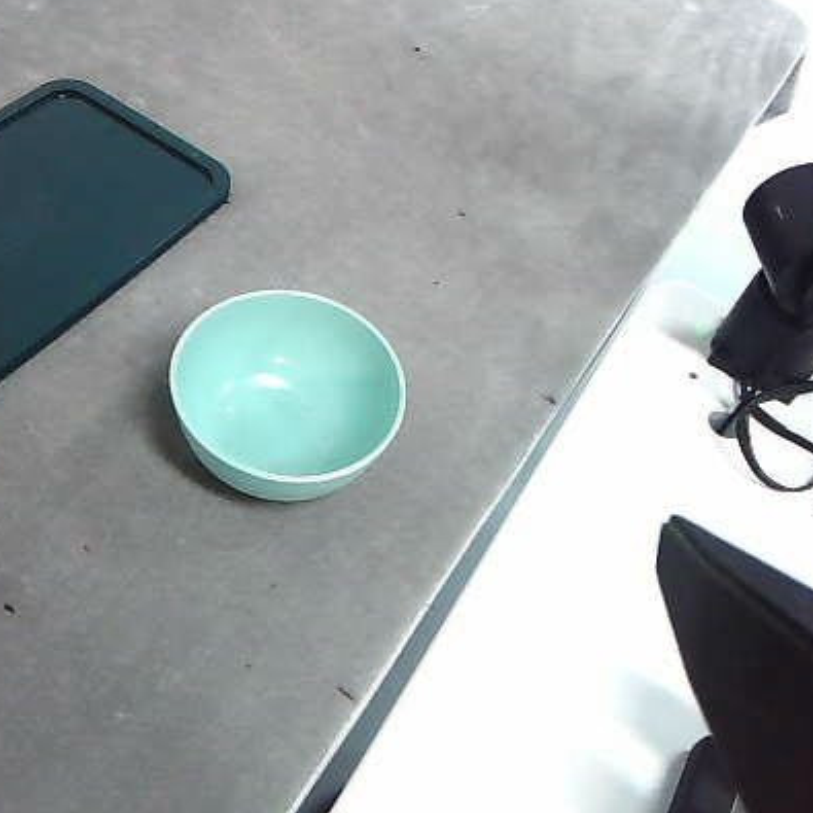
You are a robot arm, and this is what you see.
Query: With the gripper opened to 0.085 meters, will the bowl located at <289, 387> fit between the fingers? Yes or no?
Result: No
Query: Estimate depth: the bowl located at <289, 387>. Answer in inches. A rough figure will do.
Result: 20 inches
